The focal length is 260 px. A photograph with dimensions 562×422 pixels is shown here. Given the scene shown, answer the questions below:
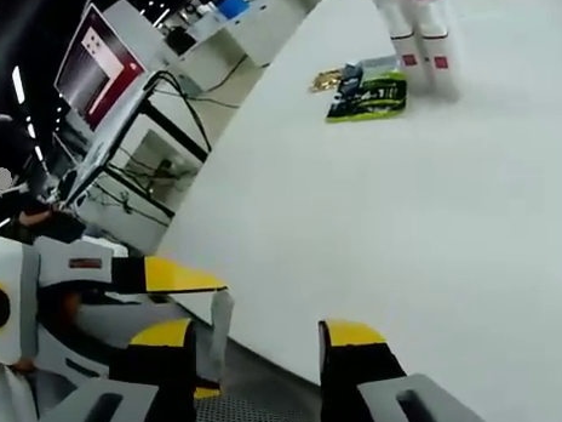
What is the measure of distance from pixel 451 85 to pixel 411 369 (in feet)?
0.915

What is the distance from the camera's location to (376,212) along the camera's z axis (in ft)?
0.739

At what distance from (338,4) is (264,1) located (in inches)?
85.94

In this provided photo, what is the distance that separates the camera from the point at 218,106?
9.509 ft

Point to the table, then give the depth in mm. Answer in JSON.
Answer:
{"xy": [449, 216], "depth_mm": 182}

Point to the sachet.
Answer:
(221,355)

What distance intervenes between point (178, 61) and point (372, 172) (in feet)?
12.693

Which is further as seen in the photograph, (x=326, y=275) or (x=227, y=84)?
(x=227, y=84)

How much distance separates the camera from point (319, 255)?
235 mm

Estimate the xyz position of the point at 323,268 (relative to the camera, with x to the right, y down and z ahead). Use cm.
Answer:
(3.9, 5.1, 22.5)

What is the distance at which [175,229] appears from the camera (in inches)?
15.84

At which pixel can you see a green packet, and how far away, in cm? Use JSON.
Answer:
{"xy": [370, 95], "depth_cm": 31.0}

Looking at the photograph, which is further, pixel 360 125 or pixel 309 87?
pixel 309 87

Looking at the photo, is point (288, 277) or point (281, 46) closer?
point (288, 277)

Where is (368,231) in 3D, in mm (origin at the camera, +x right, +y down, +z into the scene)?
(79, 18, 220)

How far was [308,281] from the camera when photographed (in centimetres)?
22.6

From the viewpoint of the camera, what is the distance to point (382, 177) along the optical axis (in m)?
0.241

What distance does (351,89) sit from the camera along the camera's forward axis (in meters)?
0.339

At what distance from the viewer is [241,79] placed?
3.038 metres

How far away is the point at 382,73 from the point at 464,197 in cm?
23.7
